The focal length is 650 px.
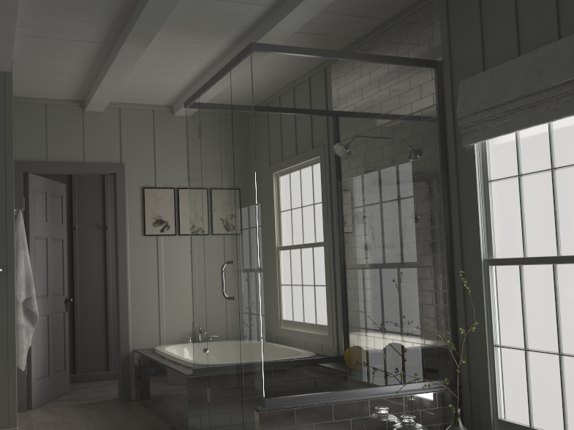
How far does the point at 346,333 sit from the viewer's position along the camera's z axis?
3528mm

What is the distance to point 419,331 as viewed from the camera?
12.2 ft

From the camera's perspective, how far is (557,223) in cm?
324

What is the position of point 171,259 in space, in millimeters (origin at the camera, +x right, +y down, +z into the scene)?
(-1100, 425, 6078)

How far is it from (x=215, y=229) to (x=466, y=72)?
5.58 feet

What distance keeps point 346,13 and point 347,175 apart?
48.7 inches

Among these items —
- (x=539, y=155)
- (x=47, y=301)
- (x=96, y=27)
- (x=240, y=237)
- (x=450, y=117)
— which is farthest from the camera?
(x=47, y=301)

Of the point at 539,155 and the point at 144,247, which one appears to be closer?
the point at 539,155

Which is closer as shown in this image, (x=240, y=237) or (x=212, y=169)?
(x=240, y=237)

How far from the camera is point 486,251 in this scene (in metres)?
3.63

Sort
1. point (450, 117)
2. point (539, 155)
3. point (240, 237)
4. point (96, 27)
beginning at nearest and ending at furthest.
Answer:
1. point (539, 155)
2. point (240, 237)
3. point (450, 117)
4. point (96, 27)

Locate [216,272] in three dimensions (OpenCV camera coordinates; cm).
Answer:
(-43, 35, 394)

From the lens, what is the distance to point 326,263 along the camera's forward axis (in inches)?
138

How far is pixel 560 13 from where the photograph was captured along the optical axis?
318 cm

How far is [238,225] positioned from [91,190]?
3.99m

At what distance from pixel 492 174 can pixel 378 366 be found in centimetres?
121

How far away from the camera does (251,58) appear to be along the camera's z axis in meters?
3.44

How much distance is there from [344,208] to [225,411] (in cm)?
140

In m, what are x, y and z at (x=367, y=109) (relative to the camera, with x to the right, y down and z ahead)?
(0.45, -0.59, 3.72)

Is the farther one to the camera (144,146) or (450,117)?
(144,146)

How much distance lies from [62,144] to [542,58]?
4.10 m

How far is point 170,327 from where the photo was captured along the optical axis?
6010mm

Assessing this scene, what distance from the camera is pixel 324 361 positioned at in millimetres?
3454
